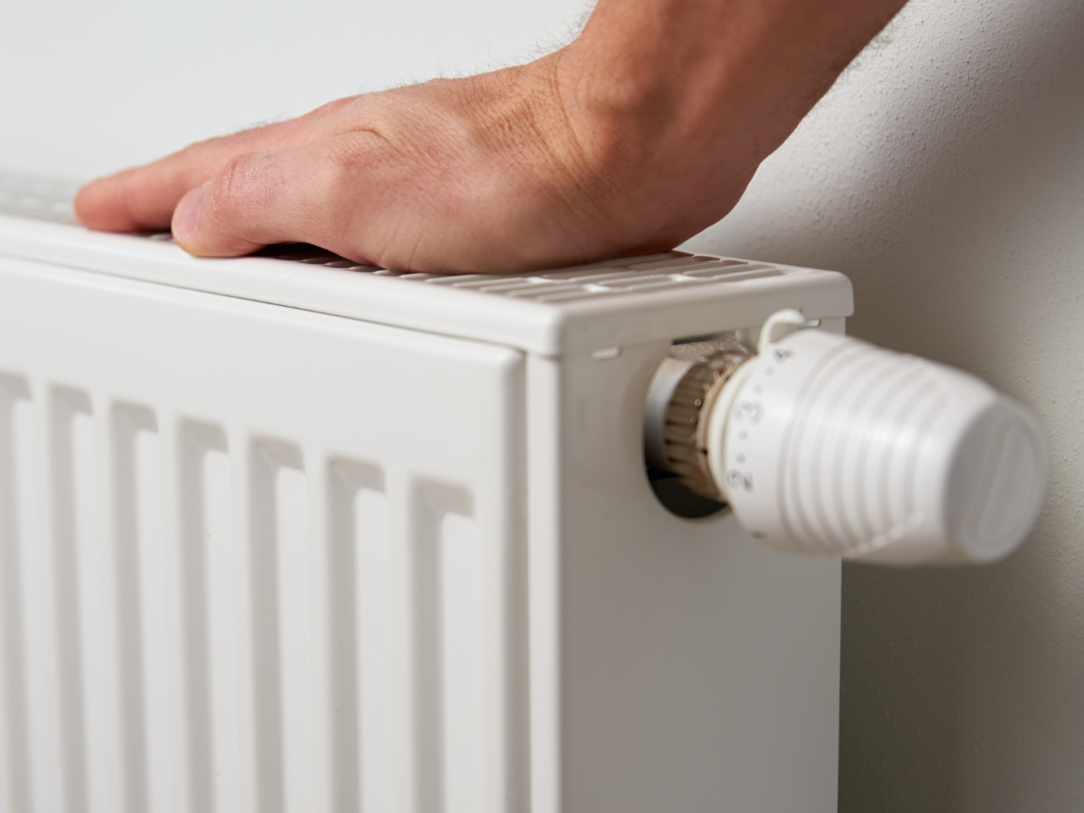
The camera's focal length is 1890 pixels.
Question: Quick check: width of the ribbed valve grip? Roughly is fine.
Answer: About 4 cm

Question: I'd like the distance from the camera to the ribbed valve grip. Roughly is fine.
Answer: About 39 cm

Question: What's your best estimate of how long the ribbed valve grip is? Roughly is fine.
Answer: About 7 cm

